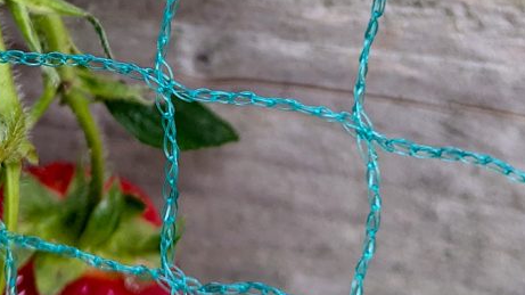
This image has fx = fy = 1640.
Input: Need depth of the strawberry stem at pixel (62, 46) from the camera. No need to be exact.
Output: 20 centimetres
Input: Camera-to-surface at (425, 215) range? No need to be exact.
Output: 22 centimetres
Input: How far is the dark green serrated leaf at pixel (186, 123) from me, looking through this camera? No need to be exact.
Output: 21 centimetres
Input: Let me know whether the green sepals at pixel (72, 230) is farther from the camera than 30 centimetres. Yes or no?
Output: no
Input: The surface at (448, 64) is how far from the camera? No need to be exact.
Output: 21 centimetres
